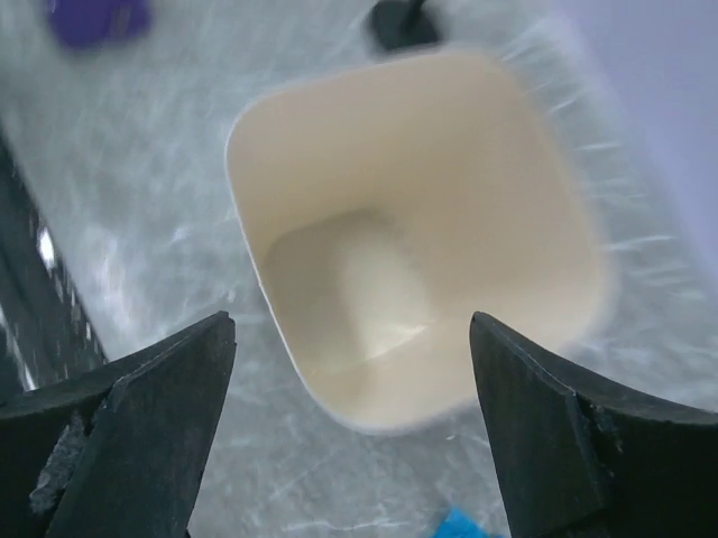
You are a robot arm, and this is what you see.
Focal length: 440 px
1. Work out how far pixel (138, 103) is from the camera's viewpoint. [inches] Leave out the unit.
19.5
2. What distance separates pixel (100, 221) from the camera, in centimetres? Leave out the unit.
46.3
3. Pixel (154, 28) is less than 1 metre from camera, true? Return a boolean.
True
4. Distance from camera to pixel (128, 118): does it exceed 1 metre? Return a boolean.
False
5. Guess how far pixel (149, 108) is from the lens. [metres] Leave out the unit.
0.498
